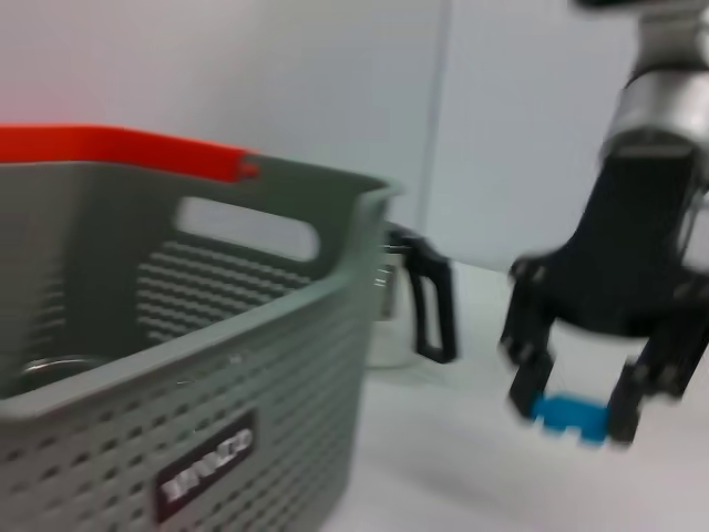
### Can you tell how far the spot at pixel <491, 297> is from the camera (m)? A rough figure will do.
About 0.84m.

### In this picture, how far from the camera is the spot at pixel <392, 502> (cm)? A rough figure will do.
About 41cm.

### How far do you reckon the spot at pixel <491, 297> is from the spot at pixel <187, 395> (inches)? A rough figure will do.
About 26in.

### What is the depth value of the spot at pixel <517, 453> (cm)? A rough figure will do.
About 49cm.

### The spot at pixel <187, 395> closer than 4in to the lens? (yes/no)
No.

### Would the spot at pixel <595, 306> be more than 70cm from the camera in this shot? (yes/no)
No.

